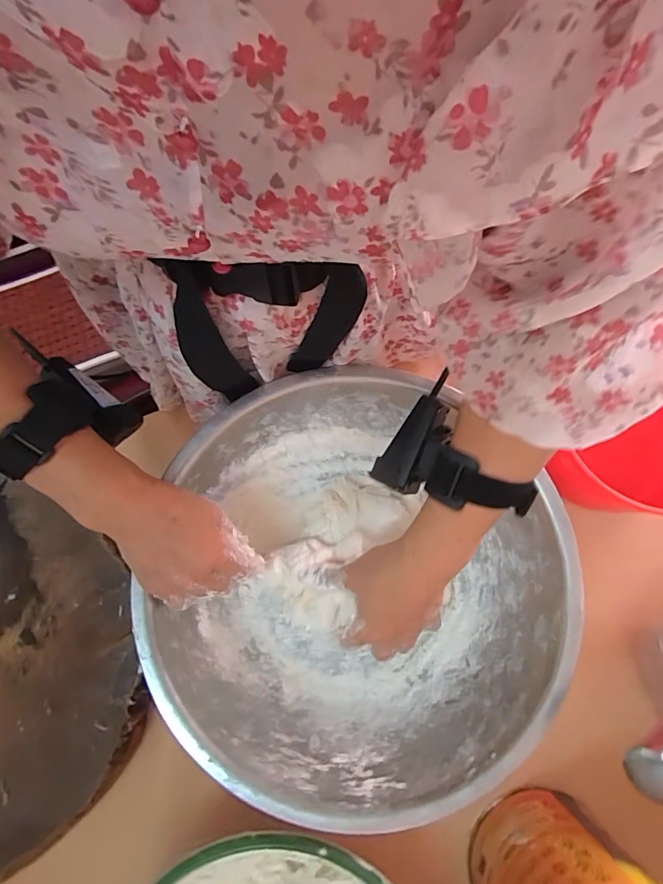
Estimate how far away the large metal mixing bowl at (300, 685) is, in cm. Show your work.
Opposite edges: (355, 367), (355, 834)
Physical size ≈ 41.8 cm
Apparent size = 834 - 367 = 467 px
Focal length ≈ 430 px
Distance from the camera = focal length * physical size / apparent size = 430 * 41.8 / 467 = 38.5 cm
